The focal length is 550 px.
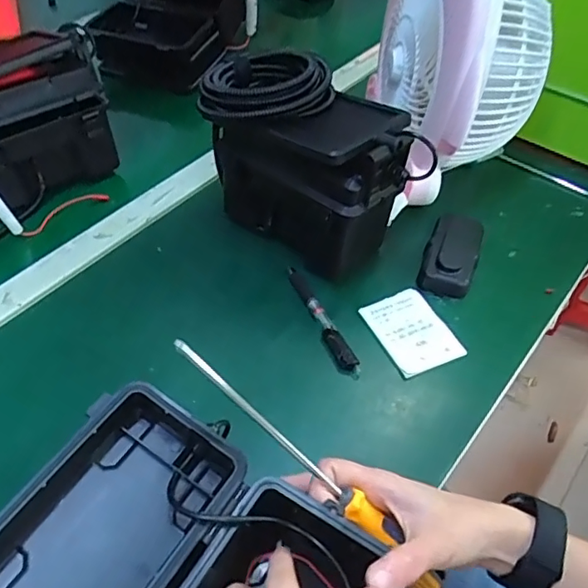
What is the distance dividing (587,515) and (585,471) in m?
0.111

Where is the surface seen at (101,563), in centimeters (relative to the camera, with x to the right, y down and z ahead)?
(-11.7, 16.4, 32.1)

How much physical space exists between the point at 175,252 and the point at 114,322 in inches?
4.08

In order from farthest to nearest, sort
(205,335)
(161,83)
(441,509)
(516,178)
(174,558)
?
1. (161,83)
2. (516,178)
3. (205,335)
4. (441,509)
5. (174,558)

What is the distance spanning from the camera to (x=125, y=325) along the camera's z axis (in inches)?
20.89

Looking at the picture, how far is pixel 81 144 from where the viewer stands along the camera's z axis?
0.625 meters

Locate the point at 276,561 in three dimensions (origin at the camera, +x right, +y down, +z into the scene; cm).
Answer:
(-1.0, 15.9, 31.8)

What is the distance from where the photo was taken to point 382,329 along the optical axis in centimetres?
52.5

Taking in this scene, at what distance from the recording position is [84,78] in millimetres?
601

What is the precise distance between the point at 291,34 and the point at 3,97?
29.49 inches

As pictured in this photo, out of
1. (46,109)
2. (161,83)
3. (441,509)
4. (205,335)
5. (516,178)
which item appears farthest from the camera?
(161,83)

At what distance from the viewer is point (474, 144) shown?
595 millimetres

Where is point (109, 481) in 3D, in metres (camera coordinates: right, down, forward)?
(-0.122, 0.124, 0.350)

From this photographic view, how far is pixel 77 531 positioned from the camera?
0.330 m

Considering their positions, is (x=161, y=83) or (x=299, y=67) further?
(x=161, y=83)

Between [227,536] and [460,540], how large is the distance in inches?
5.61

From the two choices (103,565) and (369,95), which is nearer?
(103,565)

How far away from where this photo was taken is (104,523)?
0.335m

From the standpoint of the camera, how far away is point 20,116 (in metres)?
0.566

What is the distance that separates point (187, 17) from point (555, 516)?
31.47 inches

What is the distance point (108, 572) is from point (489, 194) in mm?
553

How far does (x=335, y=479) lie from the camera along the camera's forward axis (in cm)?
35.2

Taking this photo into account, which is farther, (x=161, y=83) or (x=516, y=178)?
(x=161, y=83)
